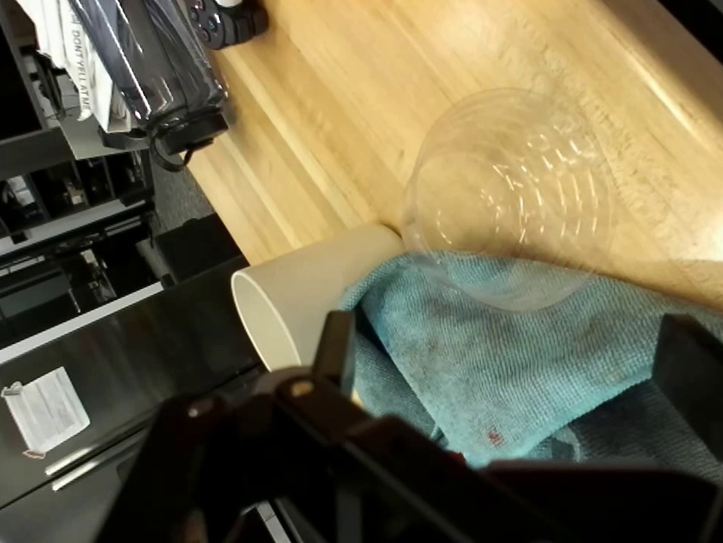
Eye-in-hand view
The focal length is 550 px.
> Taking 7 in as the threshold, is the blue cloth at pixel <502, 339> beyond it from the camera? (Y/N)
Y
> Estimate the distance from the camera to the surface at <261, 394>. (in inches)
approximately 4.8 in
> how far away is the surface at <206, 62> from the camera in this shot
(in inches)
approximately 22.2 in
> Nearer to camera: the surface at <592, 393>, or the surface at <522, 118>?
the surface at <592, 393>
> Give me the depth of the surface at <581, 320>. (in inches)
approximately 10.0 in
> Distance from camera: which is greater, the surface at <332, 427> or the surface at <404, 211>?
the surface at <404, 211>
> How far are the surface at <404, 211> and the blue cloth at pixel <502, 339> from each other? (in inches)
approximately 6.0 in
